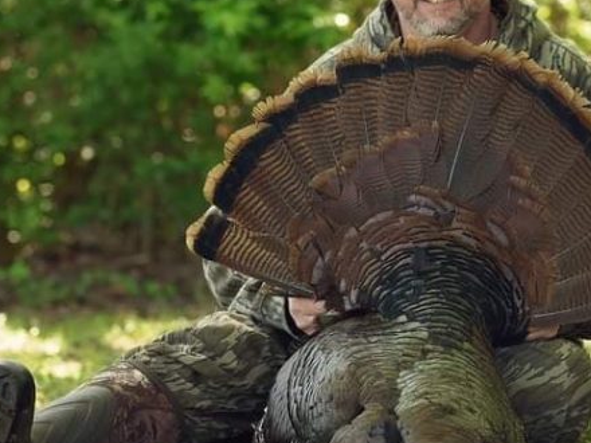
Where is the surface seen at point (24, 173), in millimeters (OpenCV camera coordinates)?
(-1517, -270, 9685)

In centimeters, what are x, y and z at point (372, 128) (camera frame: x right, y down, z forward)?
(20, -24, 444)

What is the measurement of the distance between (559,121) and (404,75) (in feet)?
1.37

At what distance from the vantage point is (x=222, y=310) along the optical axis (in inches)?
205

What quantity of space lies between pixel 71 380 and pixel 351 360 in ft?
8.25

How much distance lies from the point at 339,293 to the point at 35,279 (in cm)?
528

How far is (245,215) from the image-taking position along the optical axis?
180 inches

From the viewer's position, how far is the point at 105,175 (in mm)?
9634

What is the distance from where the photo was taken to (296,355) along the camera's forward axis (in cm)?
460

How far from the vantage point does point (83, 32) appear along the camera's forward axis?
9.48 meters

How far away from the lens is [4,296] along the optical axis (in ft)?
31.3

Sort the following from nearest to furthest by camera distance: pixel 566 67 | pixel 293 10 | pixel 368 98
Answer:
pixel 368 98 < pixel 566 67 < pixel 293 10

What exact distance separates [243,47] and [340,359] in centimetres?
503

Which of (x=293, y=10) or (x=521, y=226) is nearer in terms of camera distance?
(x=521, y=226)

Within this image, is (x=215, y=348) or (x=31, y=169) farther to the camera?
(x=31, y=169)

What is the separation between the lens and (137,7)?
9.24 metres

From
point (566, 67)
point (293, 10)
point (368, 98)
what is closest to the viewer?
point (368, 98)

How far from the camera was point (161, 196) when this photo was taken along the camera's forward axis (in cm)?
960

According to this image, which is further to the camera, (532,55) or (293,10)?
(293,10)

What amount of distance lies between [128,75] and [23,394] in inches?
198

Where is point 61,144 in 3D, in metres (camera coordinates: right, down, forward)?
(-1.27, -0.42, 9.37)

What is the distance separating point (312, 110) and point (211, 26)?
4.48 metres

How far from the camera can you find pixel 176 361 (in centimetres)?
486
